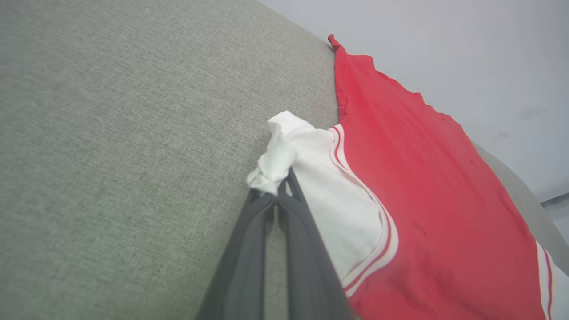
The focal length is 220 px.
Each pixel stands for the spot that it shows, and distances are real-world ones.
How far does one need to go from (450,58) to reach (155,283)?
772 mm

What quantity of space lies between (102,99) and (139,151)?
0.05m

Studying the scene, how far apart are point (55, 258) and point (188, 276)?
0.209ft

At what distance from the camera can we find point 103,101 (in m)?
0.14

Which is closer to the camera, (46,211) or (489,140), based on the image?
(46,211)

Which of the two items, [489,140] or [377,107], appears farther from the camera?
[489,140]

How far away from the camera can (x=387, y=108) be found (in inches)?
12.59

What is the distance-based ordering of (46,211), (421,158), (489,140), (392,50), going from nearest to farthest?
1. (46,211)
2. (421,158)
3. (392,50)
4. (489,140)

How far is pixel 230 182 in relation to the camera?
0.15m

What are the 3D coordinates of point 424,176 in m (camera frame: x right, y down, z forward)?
(0.172, 0.028, 0.263)

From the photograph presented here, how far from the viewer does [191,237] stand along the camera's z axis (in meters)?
0.13

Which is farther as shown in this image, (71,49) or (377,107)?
(377,107)

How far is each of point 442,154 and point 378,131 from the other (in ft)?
0.43

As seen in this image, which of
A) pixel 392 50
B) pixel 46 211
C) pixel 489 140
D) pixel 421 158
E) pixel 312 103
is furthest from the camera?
pixel 489 140

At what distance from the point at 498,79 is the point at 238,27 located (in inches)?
29.16

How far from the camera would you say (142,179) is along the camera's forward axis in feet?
0.42

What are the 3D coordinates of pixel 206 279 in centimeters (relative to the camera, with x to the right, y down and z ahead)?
(-4.4, 7.1, 12.0)

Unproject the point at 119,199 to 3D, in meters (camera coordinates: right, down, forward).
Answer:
(-0.093, 0.026, 0.119)

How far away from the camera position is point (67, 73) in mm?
139

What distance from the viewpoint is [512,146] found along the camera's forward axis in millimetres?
726

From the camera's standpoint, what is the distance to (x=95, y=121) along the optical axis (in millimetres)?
132

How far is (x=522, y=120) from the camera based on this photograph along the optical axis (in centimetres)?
65.4

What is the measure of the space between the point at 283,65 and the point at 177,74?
0.408ft
